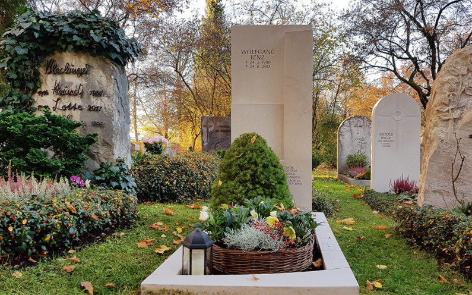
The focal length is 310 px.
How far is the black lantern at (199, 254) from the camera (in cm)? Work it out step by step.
Edges: (197, 228), (197, 275)
Real size ≈ 34.5 cm
Apparent size = 275 − 228 = 47 px
Depth = focal length × real size / apparent size = 310 × 34.5 / 47 = 227.6 cm
